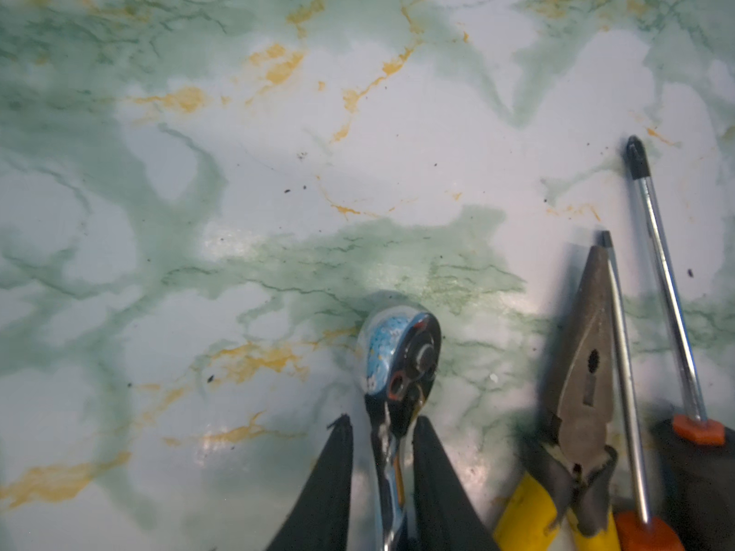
need distance the spot at x=85, y=139 to the red-handled ratchet wrench near x=402, y=352
a: 193 millimetres
b: 115 millimetres
b: 115 millimetres
What is the distance between the camera and the red-handled ratchet wrench near x=402, y=352?
a: 154 millimetres
b: 30 millimetres
c: 89 millimetres
d: 51 millimetres
c: 89 millimetres
How far does the camera sit from the spot at x=148, y=243?
a: 101 millimetres
b: 59 millimetres
a: 101 millimetres
